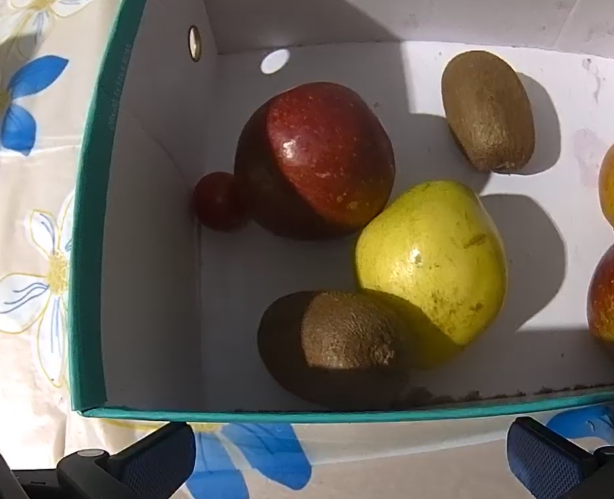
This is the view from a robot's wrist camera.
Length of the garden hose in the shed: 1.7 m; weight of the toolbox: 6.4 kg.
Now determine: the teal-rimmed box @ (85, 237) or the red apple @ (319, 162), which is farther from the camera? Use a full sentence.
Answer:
Out of the teal-rimmed box @ (85, 237) and the red apple @ (319, 162), the one further from the camera is the red apple.
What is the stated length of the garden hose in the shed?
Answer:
The stated length of the garden hose is 1.7 m.
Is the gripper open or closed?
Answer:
It is open.
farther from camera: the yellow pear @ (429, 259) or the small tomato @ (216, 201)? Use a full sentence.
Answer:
When the yellow pear @ (429, 259) and the small tomato @ (216, 201) are compared by camera distance, the farther is the small tomato.
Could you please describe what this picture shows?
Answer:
The picture shows an open box with a teal rim and a pale interior holding several pieces of fruit, resting on a floral-patterned cloth, with the tips of a gripper visible at the bottom edge.
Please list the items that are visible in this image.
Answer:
Box, kiwis, yellow fruit, red fruits, floral cloth, gripper fingers.
